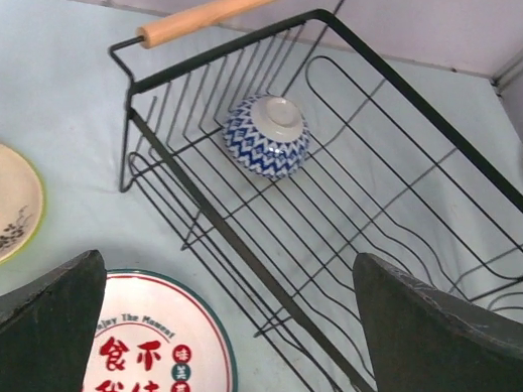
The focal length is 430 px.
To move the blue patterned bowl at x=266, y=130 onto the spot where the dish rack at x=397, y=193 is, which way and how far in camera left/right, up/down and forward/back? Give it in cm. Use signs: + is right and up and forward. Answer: [19.8, -7.0, 11.2]
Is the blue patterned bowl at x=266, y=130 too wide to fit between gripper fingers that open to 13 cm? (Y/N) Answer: N
